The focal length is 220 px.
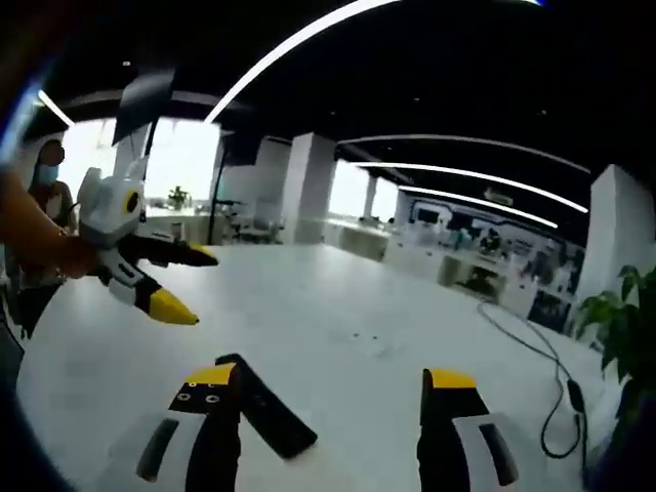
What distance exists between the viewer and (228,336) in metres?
0.287

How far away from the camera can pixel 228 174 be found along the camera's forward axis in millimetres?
3082

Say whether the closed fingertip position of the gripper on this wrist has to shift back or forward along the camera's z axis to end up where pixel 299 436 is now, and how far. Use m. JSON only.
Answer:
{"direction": "forward", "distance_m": 0.024}

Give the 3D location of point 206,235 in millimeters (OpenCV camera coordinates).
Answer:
(-1190, -255, 1850)

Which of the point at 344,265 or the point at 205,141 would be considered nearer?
the point at 344,265

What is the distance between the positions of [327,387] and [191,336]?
0.682 ft

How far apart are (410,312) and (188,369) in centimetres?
47.3

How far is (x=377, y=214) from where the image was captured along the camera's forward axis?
15.282 ft

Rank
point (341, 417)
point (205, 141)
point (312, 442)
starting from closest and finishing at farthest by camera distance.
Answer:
point (312, 442) → point (341, 417) → point (205, 141)

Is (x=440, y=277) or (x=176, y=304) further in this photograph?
(x=440, y=277)

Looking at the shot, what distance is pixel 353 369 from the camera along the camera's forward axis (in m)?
0.274

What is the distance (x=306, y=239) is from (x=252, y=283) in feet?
10.634

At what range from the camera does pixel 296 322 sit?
0.372 metres

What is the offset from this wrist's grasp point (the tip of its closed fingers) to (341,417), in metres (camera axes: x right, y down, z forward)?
(0.002, 0.113, 0.062)

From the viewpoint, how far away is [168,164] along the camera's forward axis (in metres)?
2.535

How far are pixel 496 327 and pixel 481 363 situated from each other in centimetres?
23.5

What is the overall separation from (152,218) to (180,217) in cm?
29.8

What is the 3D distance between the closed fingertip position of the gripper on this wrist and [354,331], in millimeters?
257

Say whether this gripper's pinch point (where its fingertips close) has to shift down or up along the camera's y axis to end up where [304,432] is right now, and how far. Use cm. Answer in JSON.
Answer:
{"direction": "down", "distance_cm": 10.5}

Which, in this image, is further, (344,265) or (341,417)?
(344,265)

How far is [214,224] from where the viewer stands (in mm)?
1931

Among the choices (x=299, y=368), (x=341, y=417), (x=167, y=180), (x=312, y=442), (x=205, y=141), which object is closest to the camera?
(x=312, y=442)

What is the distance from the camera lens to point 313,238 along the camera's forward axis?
3.777 metres

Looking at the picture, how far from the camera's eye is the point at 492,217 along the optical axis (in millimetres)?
3579

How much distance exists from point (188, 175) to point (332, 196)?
9.197ft

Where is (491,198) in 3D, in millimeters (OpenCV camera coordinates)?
(3535, -1383, 3618)

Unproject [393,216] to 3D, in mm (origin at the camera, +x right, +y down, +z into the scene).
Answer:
(1429, -1008, 4663)
